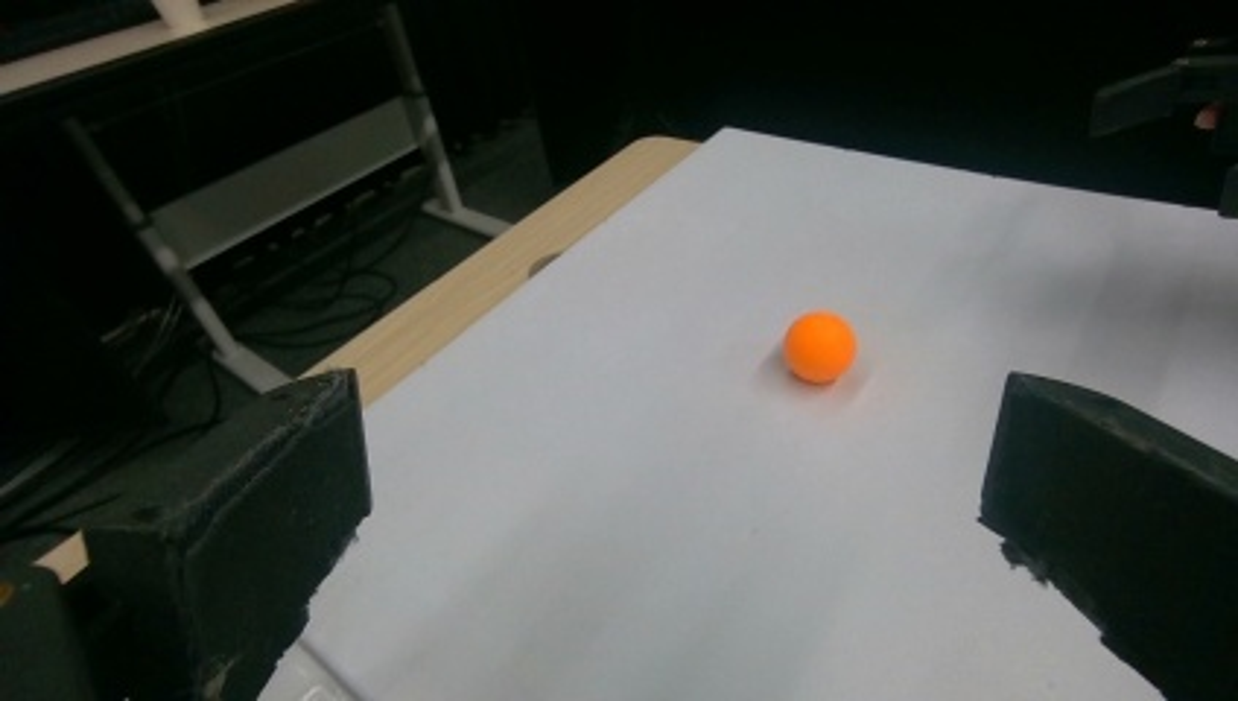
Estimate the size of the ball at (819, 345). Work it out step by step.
Real size ~ 4.1 cm
Endpoints: (819, 311), (819, 384)
Apparent size = 384 - 311 = 73 px
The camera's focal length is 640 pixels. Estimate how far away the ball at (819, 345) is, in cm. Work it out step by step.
Distance from the camera = focal length * real size / apparent size = 640 * 4.1 / 73 = 35.9 cm
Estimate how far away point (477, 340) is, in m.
0.441
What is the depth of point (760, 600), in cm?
28.4
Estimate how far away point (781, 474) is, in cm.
33.2
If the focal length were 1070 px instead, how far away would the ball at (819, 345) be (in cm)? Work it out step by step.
Distance from the camera = focal length * real size / apparent size = 1070 * 4.1 / 73 = 60.1 cm
